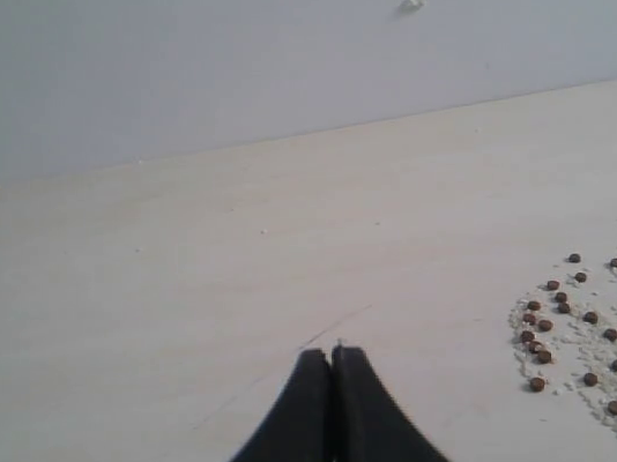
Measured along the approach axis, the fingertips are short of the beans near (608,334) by 214mm.
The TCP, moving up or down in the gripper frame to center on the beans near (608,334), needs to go 110mm down.
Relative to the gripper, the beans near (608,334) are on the right.
